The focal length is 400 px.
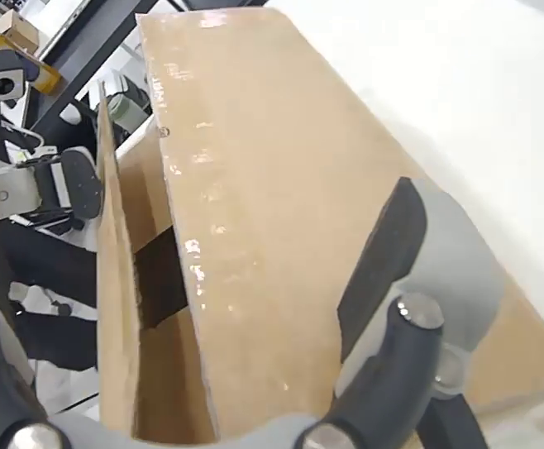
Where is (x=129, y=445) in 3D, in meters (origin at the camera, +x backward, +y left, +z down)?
(-0.064, 0.023, 0.035)

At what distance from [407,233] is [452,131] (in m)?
0.32

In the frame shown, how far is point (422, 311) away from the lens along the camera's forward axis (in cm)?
8.2

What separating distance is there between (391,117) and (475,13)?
13.1 centimetres

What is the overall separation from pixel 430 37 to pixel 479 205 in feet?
0.64

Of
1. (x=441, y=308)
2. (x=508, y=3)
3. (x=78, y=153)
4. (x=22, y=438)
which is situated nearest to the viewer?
(x=22, y=438)

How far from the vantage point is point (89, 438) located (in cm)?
6.4

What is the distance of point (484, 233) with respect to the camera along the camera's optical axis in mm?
332

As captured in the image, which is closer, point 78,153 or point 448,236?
point 448,236

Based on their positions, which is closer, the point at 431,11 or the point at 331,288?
the point at 331,288

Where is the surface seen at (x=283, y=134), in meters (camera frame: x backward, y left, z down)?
(-0.224, -0.005, -0.046)

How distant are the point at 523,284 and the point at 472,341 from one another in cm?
25.4

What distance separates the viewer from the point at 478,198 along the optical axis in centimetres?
34.4

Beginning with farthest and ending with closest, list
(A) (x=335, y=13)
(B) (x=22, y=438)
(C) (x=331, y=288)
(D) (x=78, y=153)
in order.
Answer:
(A) (x=335, y=13)
(D) (x=78, y=153)
(C) (x=331, y=288)
(B) (x=22, y=438)

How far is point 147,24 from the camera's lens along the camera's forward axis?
0.986 ft

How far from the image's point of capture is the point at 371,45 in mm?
469

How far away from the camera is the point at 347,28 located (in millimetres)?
502

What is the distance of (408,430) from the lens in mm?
73

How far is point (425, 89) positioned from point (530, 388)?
1.032 ft

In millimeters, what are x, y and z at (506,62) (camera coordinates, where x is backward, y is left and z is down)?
(-367, -204, -138)

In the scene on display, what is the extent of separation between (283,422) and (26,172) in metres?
0.32

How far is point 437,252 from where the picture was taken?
8.8cm

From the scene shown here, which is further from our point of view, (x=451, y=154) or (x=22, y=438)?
(x=451, y=154)
